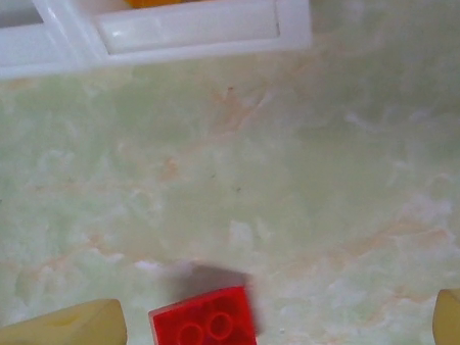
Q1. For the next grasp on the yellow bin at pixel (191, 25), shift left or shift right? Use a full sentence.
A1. The lateral correction needed for the yellow bin at pixel (191, 25) is to the left.

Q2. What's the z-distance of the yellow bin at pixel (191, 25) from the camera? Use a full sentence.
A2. The camera depth at the yellow bin at pixel (191, 25) is 19.3 cm.

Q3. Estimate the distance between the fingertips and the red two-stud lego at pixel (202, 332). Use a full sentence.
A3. The gap from the gripper tips to the red two-stud lego at pixel (202, 332) is around 12.3 cm.

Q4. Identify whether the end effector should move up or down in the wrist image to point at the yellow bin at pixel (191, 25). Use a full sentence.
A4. In the camera picture, the jaws need to travel toward the yellow bin at pixel (191, 25) by going up.

